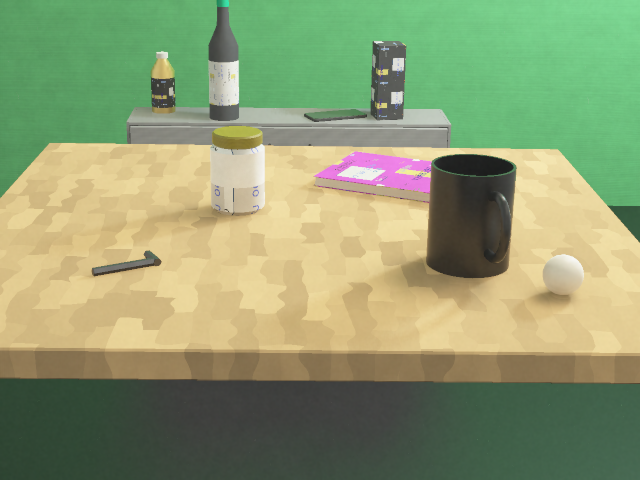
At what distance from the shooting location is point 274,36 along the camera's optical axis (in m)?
3.554

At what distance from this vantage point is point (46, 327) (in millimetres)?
961

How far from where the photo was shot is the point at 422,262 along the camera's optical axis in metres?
1.132

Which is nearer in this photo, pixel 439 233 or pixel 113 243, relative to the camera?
pixel 439 233

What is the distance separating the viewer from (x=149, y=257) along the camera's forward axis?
43.96 inches

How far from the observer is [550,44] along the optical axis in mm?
3599

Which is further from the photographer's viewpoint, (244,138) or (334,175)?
(334,175)

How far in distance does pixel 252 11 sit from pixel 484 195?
2.590 m

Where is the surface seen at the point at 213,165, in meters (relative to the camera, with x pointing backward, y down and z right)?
(-1.257, -0.088, -0.125)

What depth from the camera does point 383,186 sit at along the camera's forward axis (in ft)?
4.424

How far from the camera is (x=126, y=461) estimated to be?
2.142 m

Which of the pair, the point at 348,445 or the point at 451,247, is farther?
the point at 348,445

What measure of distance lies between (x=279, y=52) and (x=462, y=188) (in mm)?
2590

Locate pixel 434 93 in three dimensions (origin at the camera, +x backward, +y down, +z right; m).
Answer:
(-3.640, -0.499, 0.390)

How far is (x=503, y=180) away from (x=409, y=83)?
2.606 meters

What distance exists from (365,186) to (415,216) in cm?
10.8

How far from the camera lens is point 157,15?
11.535ft
